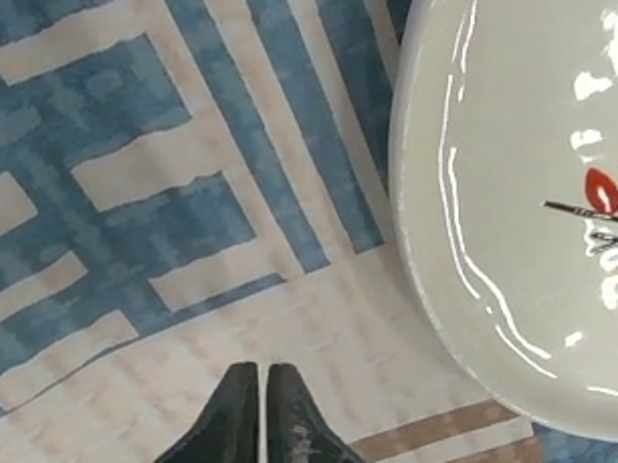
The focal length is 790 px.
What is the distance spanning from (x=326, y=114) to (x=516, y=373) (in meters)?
0.08

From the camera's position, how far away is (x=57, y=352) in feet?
0.53

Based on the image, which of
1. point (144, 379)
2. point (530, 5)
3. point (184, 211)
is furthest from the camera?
point (144, 379)

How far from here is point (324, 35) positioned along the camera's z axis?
0.435 ft

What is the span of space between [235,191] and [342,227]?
0.080ft

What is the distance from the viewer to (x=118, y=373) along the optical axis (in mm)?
170

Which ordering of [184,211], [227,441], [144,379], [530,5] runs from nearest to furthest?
[227,441] < [530,5] < [184,211] < [144,379]

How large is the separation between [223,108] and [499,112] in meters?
0.05

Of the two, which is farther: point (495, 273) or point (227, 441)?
point (495, 273)

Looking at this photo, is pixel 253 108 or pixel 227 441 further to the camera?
pixel 253 108

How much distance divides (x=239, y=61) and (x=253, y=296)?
54 mm

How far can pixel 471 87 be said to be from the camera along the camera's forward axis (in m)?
0.14

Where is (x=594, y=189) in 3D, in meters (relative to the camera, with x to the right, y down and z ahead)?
(0.056, -0.008, 0.156)

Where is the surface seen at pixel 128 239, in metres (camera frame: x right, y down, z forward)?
(-0.034, 0.002, 0.150)

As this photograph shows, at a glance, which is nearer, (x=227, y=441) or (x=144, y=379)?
(x=227, y=441)

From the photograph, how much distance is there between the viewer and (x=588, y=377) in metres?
0.19

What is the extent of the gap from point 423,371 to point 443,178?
0.208 ft

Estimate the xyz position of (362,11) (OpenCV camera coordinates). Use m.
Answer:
(0.009, -0.035, 0.131)

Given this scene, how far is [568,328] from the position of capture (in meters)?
0.18

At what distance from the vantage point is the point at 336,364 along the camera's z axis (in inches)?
7.30

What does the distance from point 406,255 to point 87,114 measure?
0.06 m

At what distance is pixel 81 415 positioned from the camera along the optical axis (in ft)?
0.57

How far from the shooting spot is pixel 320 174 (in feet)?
0.49
